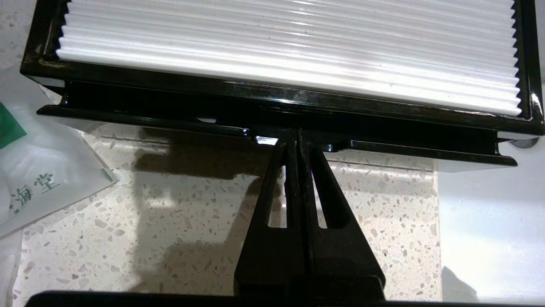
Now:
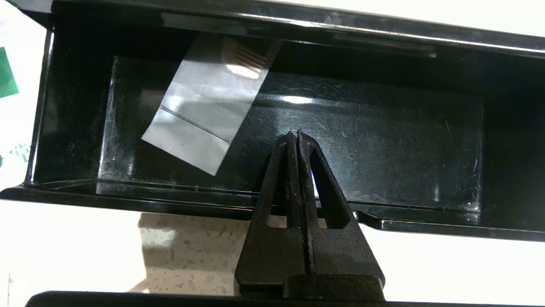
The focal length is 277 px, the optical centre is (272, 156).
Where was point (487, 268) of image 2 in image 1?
[438, 294]
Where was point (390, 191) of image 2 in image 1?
hidden
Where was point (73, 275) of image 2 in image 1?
out of view
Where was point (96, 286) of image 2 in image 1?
out of view
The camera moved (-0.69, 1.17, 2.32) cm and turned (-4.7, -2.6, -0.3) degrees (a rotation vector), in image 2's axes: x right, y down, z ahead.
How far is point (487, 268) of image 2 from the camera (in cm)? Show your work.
In image 1: (438, 294)
Lens distortion: small
Without the rotation = (438, 294) rotated by (4.7, 2.6, 0.3) degrees = (448, 271)
Disparity in x = 448 - 487 = -39 px
Pixels from centre = 448 - 272 = 176 px
Depth = (focal length * move right - pixels from centre * move ahead) / disparity = (277 * (-0.69) - 176 * 2.32) / (-39) = (-191.13 - 408.32) / (-39) = -599.45 / (-39) = 15.4 cm
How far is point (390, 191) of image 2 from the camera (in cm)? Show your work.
In image 1: hidden, so can't triangulate
Depth by eye: about 15.0 cm
